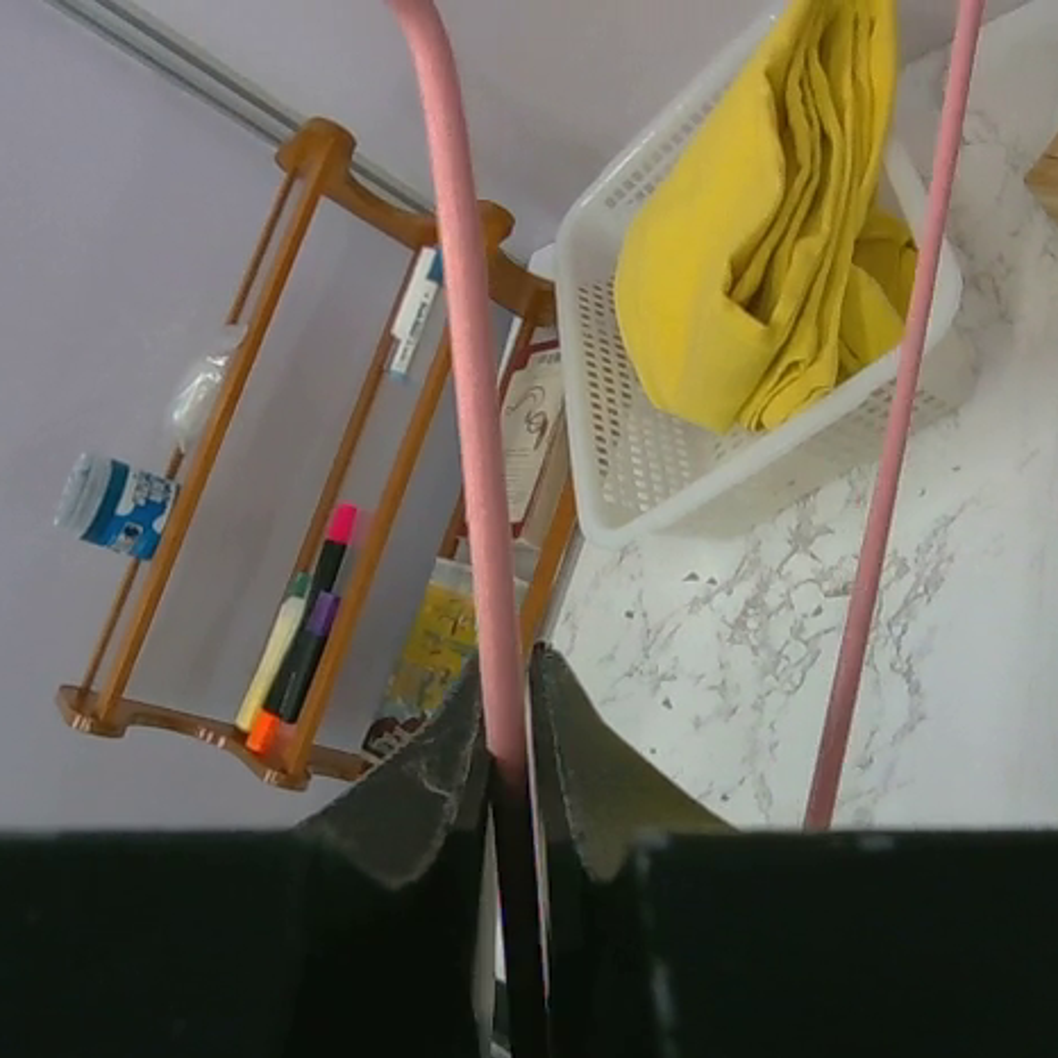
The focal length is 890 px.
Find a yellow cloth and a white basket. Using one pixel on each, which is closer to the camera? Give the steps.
Yellow cloth: pixel (763, 278), depth ≈ 46.8 cm
White basket: pixel (648, 466), depth ≈ 64.1 cm
Depths: 46.8 < 64.1
Answer: yellow cloth
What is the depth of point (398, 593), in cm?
85.0
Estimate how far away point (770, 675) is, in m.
0.555
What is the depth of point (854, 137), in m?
0.479
